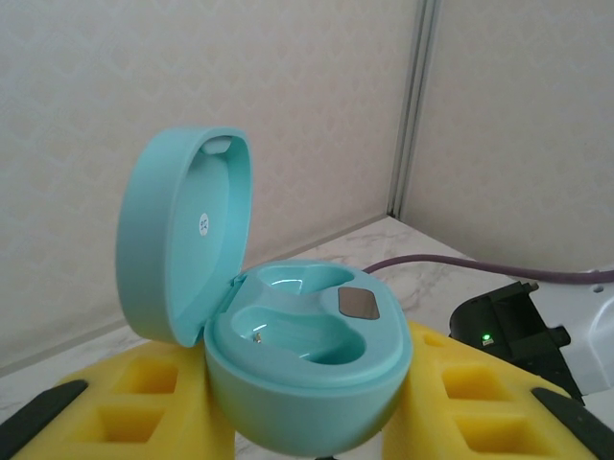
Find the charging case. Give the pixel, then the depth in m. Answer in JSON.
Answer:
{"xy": [307, 374], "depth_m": 0.056}

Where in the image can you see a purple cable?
[461, 262]

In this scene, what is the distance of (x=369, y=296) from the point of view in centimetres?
8.6

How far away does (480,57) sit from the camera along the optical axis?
2.469 ft

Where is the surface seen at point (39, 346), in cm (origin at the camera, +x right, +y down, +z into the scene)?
(-41.1, 18.2, 57.3)

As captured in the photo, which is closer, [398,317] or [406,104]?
[398,317]

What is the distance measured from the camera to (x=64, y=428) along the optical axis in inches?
2.00

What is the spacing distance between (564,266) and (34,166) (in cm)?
92.5

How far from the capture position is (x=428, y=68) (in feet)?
2.757

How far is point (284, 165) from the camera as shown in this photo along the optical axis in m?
0.735

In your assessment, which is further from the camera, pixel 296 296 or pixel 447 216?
pixel 447 216

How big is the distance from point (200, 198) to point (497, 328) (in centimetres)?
23.9

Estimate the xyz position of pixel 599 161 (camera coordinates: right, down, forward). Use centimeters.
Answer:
(51.7, -11.9, 65.0)

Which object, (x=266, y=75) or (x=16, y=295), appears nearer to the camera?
(x=16, y=295)

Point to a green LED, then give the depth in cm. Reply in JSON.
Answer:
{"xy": [486, 337], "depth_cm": 25.2}

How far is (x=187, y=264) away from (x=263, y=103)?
1.993 feet

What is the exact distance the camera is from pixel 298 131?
722mm

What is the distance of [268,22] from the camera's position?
584mm

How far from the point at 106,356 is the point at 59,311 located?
0.343 feet

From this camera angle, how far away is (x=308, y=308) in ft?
0.260
